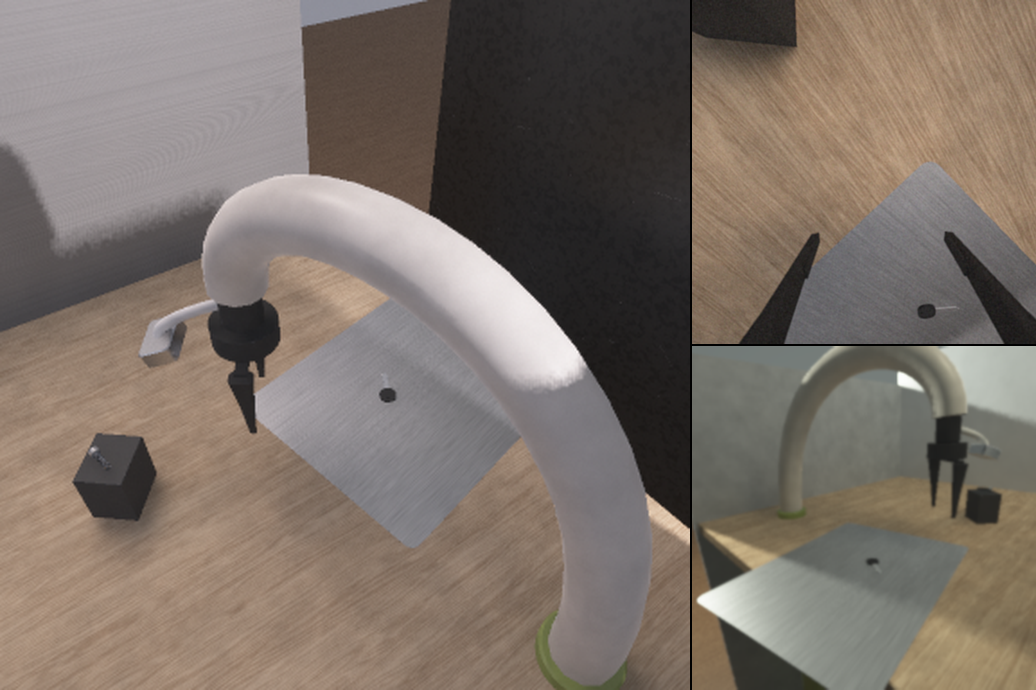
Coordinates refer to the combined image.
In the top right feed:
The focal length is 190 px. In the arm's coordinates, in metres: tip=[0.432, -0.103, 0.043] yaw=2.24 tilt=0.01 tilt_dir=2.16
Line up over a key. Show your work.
Key: pixel (931, 310)
Spot straight below the gripper: (876, 194)
Error right in the image ≈ 0.080 m
Error up in the image ≈ -0.178 m
Image right, in the arm's axes = (cos(yaw), sin(yaw)) = (cos(2.24), sin(2.24)) = (-0.620, 0.784)
Image up, in the arm's axes = (-sin(yaw), cos(yaw)) = (-0.784, -0.620)
Move = error right * image right + error up * image up = 0.080 * (-0.620, 0.784) + (-0.178) * (-0.784, -0.620) = (0.090, 0.173) m
Goal = tip + move = (0.432, -0.103) + (0.090, 0.173) = (0.522, 0.070) m
Length of the move = sqrt(0.090^2 + 0.173^2) = 0.195 m
Lined up before the move (within 0.02 m)? 0.195 >= 0.02, so no
